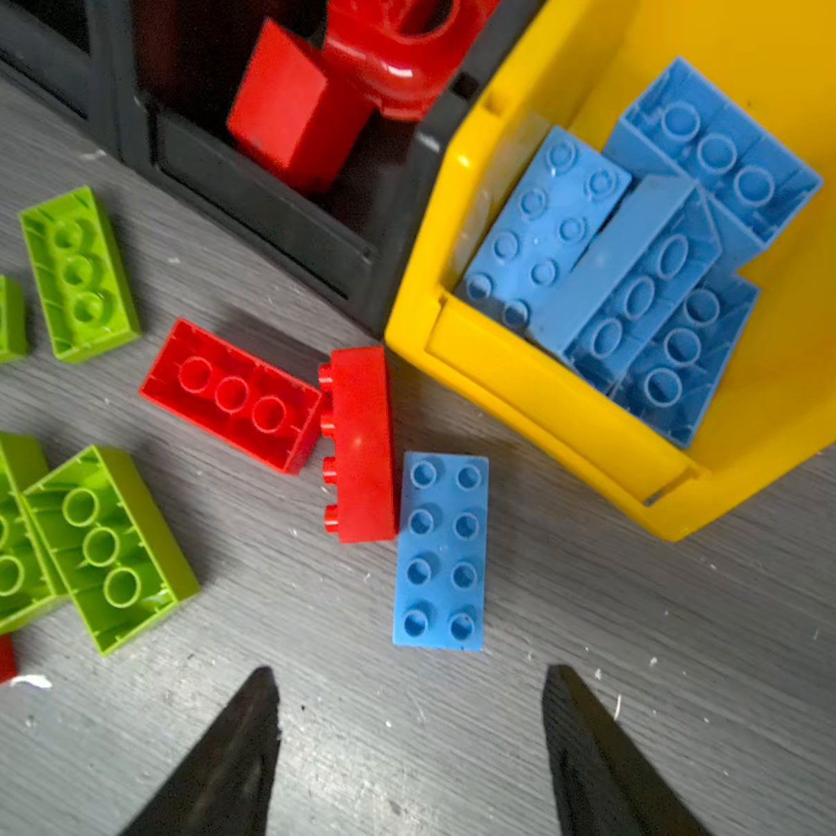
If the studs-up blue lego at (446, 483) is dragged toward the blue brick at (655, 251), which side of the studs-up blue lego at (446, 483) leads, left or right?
Right
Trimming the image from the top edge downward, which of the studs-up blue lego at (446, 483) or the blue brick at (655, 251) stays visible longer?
The studs-up blue lego
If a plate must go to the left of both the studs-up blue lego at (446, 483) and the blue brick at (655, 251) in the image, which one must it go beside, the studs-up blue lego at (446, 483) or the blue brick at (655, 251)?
The studs-up blue lego
